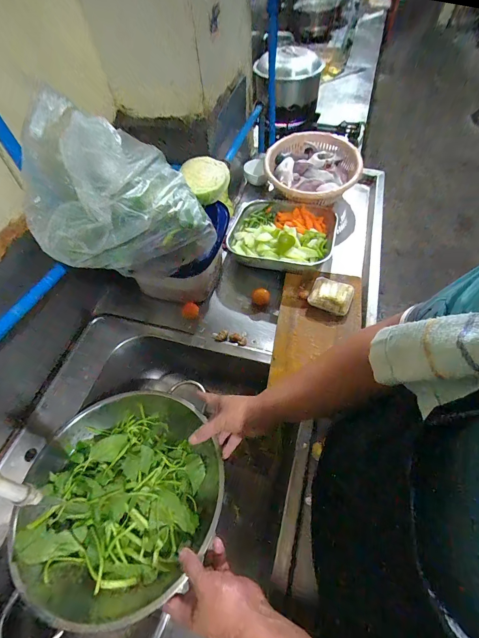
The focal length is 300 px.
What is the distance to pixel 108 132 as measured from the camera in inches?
12.31

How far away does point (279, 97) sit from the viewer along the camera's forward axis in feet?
3.519

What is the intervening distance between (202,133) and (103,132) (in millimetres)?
408

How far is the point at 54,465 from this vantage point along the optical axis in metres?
0.547

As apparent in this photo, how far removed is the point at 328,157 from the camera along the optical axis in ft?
2.817

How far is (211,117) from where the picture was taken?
646 mm

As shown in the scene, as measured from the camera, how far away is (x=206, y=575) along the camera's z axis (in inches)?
15.17

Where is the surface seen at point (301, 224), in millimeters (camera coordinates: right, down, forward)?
(166, -250, 776)

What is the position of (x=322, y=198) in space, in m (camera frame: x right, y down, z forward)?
(0.228, -0.327, 0.798)

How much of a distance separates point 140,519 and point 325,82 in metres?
1.915

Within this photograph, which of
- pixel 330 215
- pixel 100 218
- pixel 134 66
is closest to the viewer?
pixel 100 218

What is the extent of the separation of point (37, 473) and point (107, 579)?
0.700ft

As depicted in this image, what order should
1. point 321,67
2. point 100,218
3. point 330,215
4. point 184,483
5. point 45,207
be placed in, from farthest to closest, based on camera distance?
point 321,67
point 330,215
point 184,483
point 45,207
point 100,218

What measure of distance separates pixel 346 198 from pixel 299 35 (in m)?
1.266

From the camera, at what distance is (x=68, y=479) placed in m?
0.534

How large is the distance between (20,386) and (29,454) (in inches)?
5.05

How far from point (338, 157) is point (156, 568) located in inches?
40.40

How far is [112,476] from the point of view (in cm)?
52.5

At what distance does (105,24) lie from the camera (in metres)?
0.550

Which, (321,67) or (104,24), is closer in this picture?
(104,24)

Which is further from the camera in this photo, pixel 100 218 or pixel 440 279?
pixel 440 279

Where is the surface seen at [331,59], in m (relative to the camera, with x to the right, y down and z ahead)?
(0.450, -1.257, 1.412)
